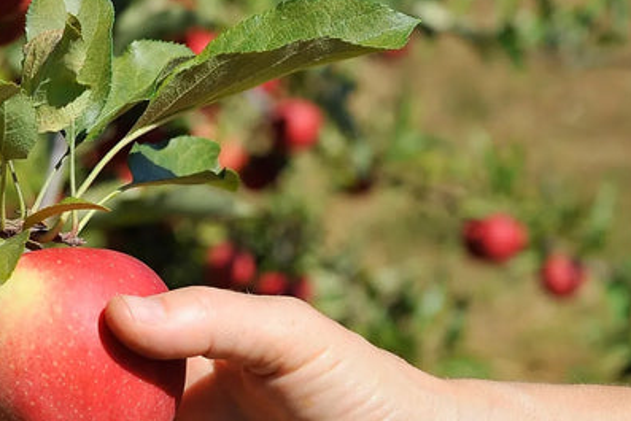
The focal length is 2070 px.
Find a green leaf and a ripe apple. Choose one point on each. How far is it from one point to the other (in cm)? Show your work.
Green leaf: pixel (278, 50), depth ~ 63.5 cm
Ripe apple: pixel (64, 366), depth ~ 67.0 cm
Offset in the image plane ~ 11.8 cm
Depth offset = 67.0 - 63.5 = 3.5 cm
Total distance = sqrt(offset in the image plane**2 + depth offset**2) = sqrt(11.8**2 + 3.5**2) = 12.3 cm
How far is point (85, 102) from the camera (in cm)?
67.1
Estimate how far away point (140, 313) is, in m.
0.67
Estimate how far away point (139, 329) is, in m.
0.67
